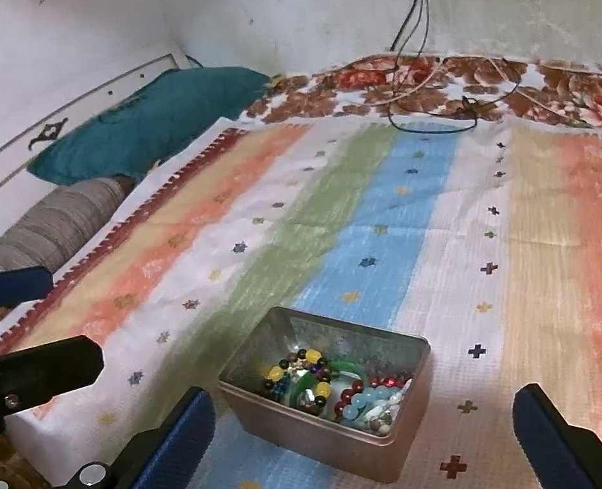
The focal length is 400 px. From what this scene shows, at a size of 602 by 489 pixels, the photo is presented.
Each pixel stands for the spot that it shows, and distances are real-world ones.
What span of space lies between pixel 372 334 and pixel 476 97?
29.78 inches

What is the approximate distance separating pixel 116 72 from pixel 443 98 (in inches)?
39.88

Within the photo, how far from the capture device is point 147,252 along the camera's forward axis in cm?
61.4

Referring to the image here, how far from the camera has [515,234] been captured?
1.397 ft

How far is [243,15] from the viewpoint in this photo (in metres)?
1.16

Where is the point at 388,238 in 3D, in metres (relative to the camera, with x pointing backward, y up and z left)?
(-0.487, 0.009, -0.110)

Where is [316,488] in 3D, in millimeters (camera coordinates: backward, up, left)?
(-250, -178, -5)

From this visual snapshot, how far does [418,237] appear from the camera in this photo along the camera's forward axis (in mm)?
473

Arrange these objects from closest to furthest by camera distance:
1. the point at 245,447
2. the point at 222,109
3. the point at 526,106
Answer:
the point at 245,447
the point at 526,106
the point at 222,109

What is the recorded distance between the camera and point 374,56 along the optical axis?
3.472ft

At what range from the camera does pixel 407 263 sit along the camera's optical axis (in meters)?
0.44

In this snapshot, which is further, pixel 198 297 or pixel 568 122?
pixel 568 122

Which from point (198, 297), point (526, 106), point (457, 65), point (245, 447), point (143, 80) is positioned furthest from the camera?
point (143, 80)

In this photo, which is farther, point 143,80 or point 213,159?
point 143,80

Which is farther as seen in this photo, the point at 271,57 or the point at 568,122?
the point at 271,57

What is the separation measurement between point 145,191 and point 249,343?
0.62 m

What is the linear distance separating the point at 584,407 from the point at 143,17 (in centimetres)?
157.8

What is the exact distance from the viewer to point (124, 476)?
70 mm

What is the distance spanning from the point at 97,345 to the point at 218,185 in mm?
656

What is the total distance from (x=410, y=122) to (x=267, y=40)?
661 mm

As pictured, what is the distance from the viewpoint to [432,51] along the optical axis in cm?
97.3

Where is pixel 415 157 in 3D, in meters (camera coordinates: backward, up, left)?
(-0.654, 0.154, -0.194)

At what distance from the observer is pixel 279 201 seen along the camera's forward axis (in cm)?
63.4
